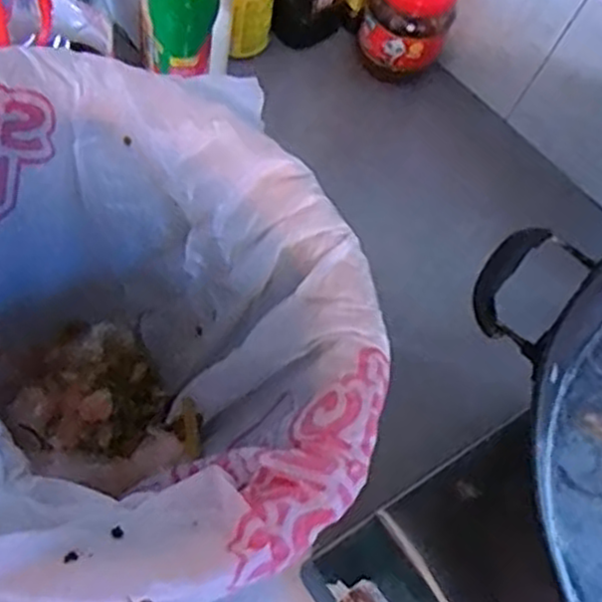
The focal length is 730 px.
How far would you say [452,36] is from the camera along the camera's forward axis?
75.0 cm

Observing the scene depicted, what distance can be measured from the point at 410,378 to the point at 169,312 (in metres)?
0.246

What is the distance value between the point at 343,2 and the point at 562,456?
0.506m

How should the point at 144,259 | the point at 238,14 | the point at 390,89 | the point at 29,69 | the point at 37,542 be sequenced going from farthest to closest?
1. the point at 390,89
2. the point at 238,14
3. the point at 144,259
4. the point at 29,69
5. the point at 37,542

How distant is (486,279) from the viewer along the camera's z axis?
0.424 metres

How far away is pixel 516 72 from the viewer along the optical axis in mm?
721

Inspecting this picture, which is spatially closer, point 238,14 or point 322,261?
point 322,261

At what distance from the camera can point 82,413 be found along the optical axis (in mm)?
464

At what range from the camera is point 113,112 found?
38.2cm

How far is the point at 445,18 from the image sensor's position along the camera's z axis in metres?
0.694

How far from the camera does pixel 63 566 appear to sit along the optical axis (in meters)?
0.240

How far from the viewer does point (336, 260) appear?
37.3 cm

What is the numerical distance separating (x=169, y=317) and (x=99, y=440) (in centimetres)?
9.2

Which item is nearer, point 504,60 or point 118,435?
point 118,435

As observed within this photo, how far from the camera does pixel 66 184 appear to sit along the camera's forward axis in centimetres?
40.4

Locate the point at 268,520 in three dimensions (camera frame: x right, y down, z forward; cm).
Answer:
(-1.3, 8.3, 27.6)

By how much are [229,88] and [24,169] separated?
0.411ft

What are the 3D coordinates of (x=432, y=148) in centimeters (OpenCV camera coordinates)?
(12.8, -15.1, 74.8)

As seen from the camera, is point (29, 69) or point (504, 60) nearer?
point (29, 69)

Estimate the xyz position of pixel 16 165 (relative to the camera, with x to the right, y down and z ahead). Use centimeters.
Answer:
(-15.7, -7.5, 38.6)

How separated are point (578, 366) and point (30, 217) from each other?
327 millimetres

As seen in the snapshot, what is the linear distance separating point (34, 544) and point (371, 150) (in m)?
0.570

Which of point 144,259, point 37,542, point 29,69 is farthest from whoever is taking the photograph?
point 144,259
